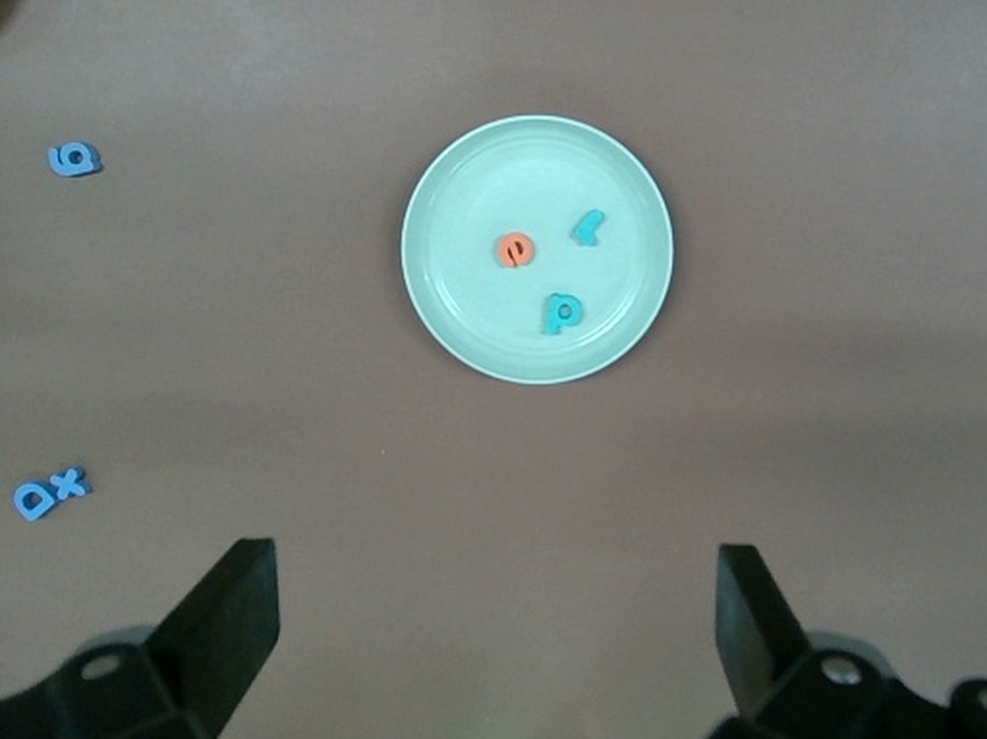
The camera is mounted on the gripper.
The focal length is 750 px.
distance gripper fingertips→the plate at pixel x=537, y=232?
Something like 41.3 cm.
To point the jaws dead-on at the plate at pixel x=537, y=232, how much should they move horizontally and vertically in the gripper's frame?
You'd move 0.3 cm right and 5.5 cm up.
